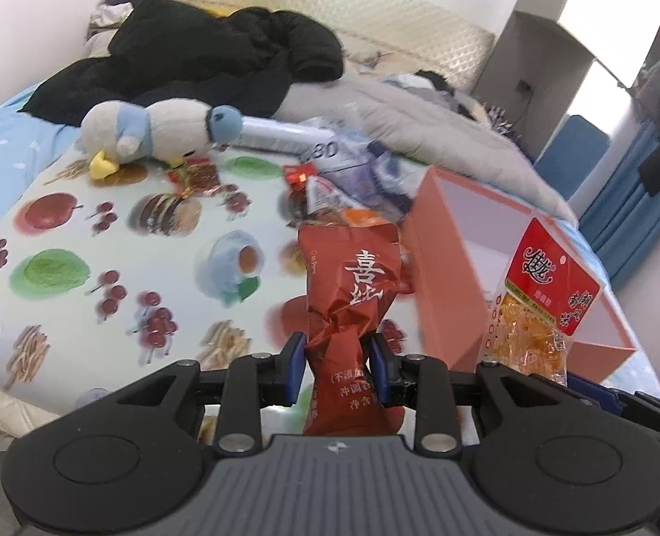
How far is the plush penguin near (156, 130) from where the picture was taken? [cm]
43.1 cm.
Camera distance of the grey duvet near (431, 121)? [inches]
36.7 in.
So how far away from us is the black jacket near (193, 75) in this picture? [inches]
23.4 in.
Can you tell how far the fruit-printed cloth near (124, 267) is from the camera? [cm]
34.0 cm.
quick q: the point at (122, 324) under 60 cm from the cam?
Yes.
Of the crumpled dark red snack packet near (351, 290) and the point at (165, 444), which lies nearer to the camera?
The point at (165, 444).
